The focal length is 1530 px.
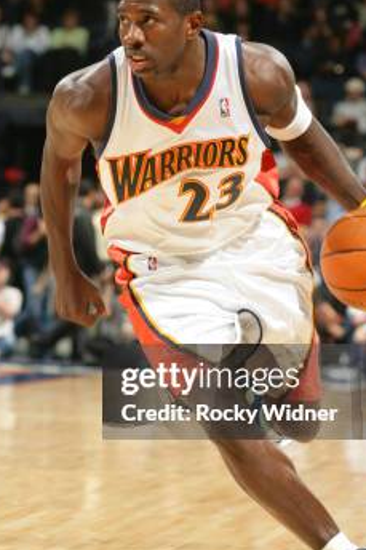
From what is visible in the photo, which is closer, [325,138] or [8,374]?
[325,138]

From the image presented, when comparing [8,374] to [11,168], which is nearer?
[8,374]

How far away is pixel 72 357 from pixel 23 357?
524mm

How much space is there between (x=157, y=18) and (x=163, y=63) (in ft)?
0.44

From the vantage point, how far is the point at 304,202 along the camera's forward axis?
44.7 feet

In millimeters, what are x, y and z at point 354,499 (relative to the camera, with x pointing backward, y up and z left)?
(-6837, -997, -760)

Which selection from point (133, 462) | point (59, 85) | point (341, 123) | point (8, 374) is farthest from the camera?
point (341, 123)

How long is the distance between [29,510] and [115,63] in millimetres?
2421

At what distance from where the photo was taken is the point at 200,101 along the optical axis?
4.53 m

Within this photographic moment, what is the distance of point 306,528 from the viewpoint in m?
4.47

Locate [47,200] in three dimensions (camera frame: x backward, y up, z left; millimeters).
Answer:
(-4654, 226, 414)

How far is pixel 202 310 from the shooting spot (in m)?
4.49

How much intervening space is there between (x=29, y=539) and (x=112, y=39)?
11013mm

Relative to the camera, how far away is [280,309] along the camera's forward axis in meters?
4.58

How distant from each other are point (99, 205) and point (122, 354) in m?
1.75

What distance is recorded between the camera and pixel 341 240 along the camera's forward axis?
477 centimetres

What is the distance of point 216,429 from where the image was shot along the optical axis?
4.38 metres

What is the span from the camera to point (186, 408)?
14.7 feet

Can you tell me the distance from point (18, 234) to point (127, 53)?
9.37 meters

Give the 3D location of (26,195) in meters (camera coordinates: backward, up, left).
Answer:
(-14.07, 0.73, 1.44)

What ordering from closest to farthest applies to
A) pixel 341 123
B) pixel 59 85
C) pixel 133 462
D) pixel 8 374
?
pixel 59 85 < pixel 133 462 < pixel 8 374 < pixel 341 123

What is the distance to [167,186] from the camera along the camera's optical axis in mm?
4545
